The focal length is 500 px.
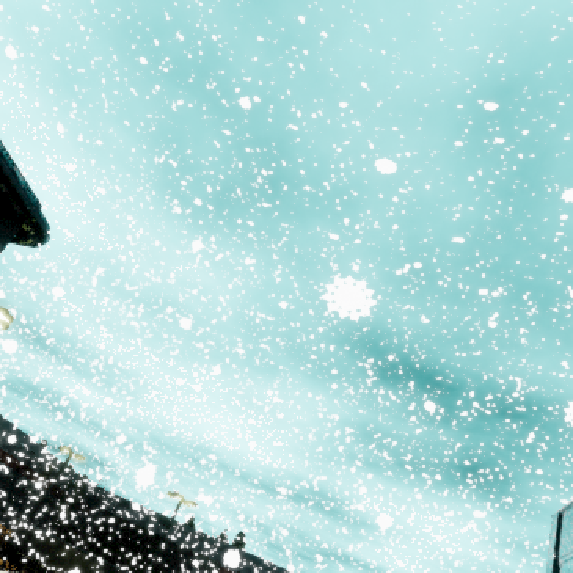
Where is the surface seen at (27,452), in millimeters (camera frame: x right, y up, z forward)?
(-27880, -17951, 49966)

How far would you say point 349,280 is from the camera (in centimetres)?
172

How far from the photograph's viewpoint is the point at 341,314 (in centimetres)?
164

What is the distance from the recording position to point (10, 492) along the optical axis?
48.6 m

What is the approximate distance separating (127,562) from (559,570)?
38.0 meters

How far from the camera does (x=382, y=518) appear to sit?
552 centimetres

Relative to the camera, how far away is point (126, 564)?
45.4m

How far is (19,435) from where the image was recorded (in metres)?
48.1

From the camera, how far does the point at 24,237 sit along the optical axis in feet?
68.4

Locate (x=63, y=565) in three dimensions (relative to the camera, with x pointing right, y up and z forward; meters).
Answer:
(-20.22, -25.31, 41.46)

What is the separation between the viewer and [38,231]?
66.2ft

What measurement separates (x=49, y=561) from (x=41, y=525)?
1488 cm

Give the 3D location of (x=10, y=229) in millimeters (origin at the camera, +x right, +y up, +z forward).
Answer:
(-11464, 2235, 20007)

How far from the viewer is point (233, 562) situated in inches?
135
